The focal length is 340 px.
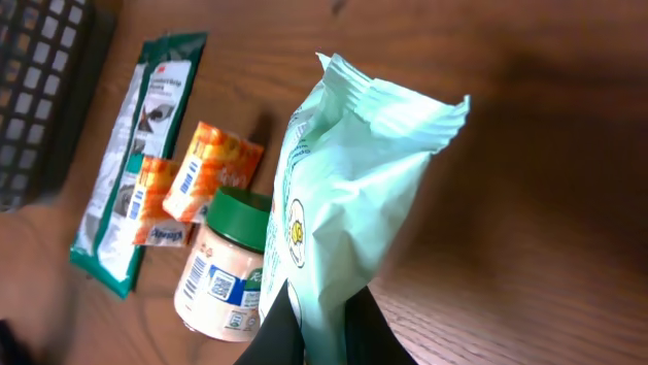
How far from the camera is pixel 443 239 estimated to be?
0.631 feet

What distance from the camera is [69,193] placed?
18.93 inches

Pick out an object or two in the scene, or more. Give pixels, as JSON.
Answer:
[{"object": "pouch", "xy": [352, 183]}]

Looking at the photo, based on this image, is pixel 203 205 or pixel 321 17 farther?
pixel 321 17

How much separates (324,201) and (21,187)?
1.871ft

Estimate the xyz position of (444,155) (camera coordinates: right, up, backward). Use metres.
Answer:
(0.072, 0.016, -0.202)

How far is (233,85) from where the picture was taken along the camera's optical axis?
1.062ft

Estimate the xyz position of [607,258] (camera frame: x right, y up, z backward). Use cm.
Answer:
(12.9, -3.4, -15.3)

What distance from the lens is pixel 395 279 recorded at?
0.202 m

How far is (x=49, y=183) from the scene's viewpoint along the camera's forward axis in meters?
0.486

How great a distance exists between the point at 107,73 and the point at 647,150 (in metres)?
0.599

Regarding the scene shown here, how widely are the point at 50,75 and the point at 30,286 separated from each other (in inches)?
12.32

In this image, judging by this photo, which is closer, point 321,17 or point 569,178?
point 569,178

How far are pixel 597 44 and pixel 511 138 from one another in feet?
0.198

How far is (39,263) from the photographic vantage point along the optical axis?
48.8 centimetres

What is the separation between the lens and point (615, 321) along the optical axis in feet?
0.484

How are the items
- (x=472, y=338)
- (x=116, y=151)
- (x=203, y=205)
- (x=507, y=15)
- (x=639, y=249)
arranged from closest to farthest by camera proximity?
(x=639, y=249), (x=472, y=338), (x=507, y=15), (x=203, y=205), (x=116, y=151)

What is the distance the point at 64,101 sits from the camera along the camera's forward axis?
474mm
